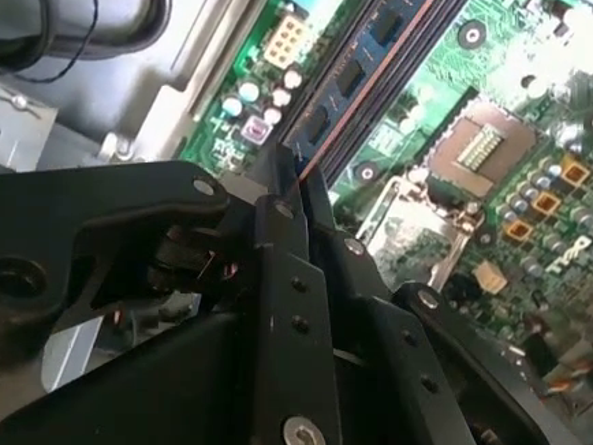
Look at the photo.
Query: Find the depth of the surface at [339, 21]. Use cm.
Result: 21.4 cm.
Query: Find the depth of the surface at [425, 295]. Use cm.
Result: 11.7 cm.
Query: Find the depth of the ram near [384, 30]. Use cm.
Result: 14.8 cm.
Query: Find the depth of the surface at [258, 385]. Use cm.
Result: 6.8 cm.
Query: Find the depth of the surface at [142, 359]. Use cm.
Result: 7.3 cm.
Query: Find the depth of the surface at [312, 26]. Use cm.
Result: 21.1 cm.
